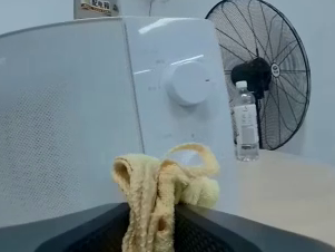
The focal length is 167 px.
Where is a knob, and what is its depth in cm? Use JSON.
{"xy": [191, 82], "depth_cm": 13.7}
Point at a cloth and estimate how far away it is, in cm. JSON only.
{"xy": [156, 194], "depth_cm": 9.1}
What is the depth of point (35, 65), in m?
0.118
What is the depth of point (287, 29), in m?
0.627
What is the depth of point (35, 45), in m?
0.118
